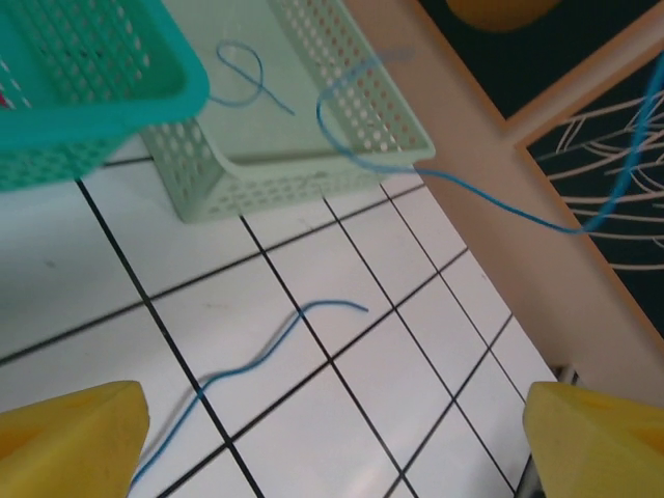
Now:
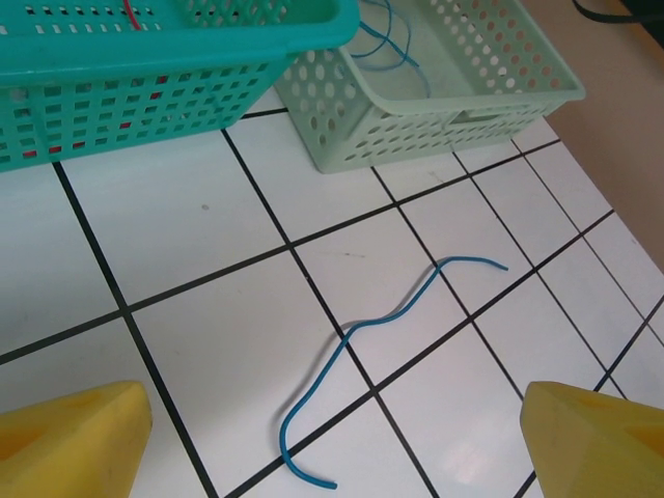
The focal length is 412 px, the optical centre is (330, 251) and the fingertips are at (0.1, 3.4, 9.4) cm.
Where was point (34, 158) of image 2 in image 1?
out of view
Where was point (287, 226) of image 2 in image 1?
[145, 280]
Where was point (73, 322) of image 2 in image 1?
out of view
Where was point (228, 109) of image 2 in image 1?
[79, 165]
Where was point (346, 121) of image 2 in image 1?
[204, 180]
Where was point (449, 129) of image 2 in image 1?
[312, 182]
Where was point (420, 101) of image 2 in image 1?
[274, 165]
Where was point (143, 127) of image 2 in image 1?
out of view
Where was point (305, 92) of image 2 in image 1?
[168, 146]
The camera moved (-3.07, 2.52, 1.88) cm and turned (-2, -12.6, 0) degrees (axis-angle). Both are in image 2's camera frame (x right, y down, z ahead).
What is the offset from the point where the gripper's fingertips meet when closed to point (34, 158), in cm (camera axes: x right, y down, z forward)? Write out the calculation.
In image 1: out of view, so can't triangulate
Estimated depth ≈ 19.8 cm
Right of the camera ≈ -14.4 cm
Down from the camera ≈ -4.5 cm
Offset = (right, down, depth) − fingertips = (-14.4, -4.5, 19.8) − (0.1, 3.4, 9.4) = (-14.5, -7.9, 10.4) cm
Is that point where the fingertips would close? no
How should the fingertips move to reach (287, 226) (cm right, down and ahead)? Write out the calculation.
In image 1: (145, 280)
Lens distortion: small
Corrected for the turn = (145, 280) rotated by (2, 12.6, 0) degrees = (246, 264)
Shift in x = 246 − 287 = -41 px
Pixels from centre = 246 − 330 = -84 px
Depth = (focal length × move right − pixels from centre × move ahead) ÷ shift = (412 × (-3.07) − (-84) × 1.88) ÷ (-41) = (-1264.84 − (-157.92)) ÷ (-41) = -1106.92 ÷ (-41) = 27.0 cm
Right of the camera = (x − centre x) × depth ÷ focal length = (287 − 330) × 27.0 ÷ 412 = -2.8 cm
Down from the camera = (y − centre y) × depth ÷ focal length = (226 − 251) × 27.0 ÷ 412 = -1.6 cm
Offset = (right, down, depth) − fingertips = (-2.8, -1.6, 27.0) − (0.1, 3.4, 9.4) = (-2.9, -5.0, 17.6) cm
Is that point where the fingertips would close? no
